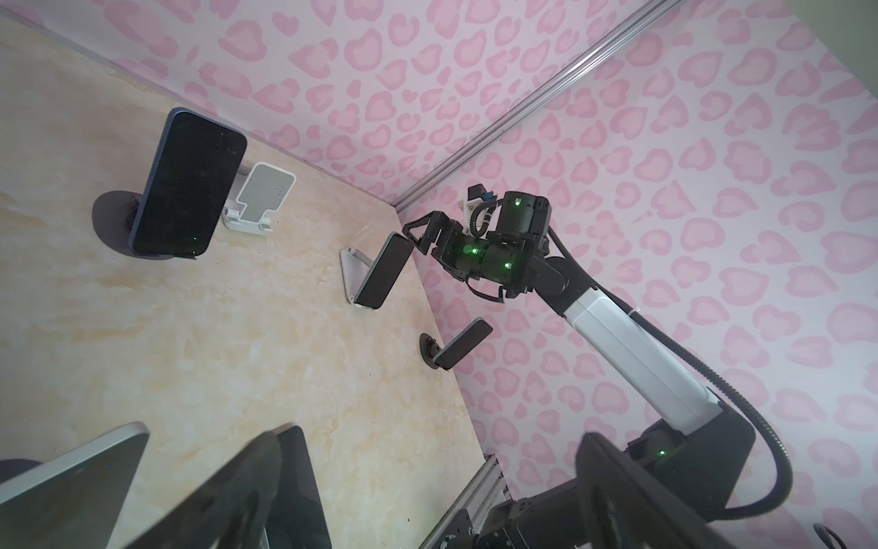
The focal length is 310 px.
The dark stand at column 114, row 210 is, relative to the gripper in this image, on the left.
Direction to move the gripper sideways, toward the phone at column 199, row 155: left.
The vertical direction in the image that takes the gripper toward the phone is up.
